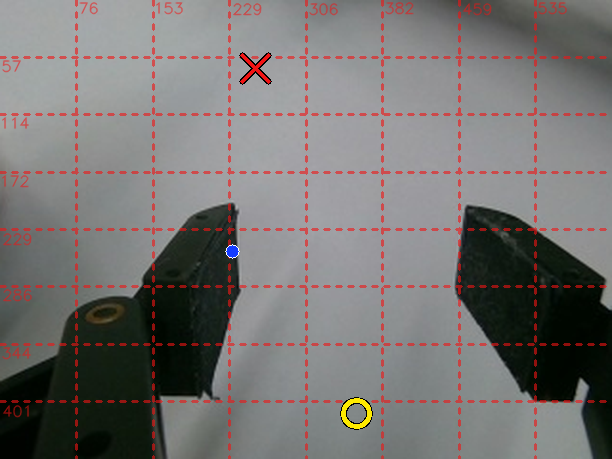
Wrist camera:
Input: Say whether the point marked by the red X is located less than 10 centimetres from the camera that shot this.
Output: No.
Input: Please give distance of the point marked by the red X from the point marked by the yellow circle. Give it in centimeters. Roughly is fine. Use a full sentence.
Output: The distance of the point marked by the red X from the point marked by the yellow circle is about 18 centimetres.
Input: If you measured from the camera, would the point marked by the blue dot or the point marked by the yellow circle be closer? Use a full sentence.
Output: The nearer to the camera, of the point marked by the blue dot and the point marked by the yellow circle, is the point marked by the blue dot.
